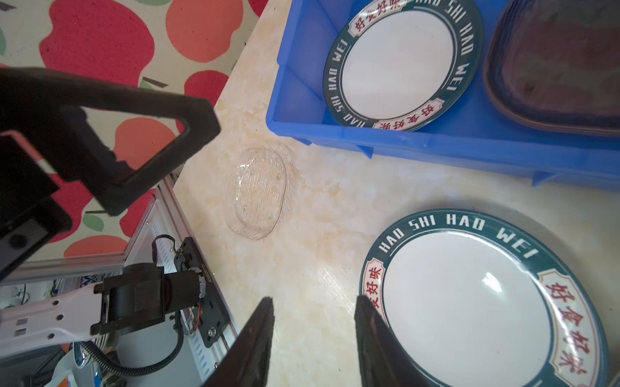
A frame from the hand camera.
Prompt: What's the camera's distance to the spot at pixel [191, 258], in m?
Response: 0.447

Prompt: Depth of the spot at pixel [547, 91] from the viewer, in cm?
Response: 18.7

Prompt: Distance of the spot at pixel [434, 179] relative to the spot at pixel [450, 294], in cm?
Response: 11.1

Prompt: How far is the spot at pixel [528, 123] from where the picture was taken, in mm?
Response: 182

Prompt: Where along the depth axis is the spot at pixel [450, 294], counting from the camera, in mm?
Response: 214

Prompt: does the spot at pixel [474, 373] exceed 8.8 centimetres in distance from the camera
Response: Yep

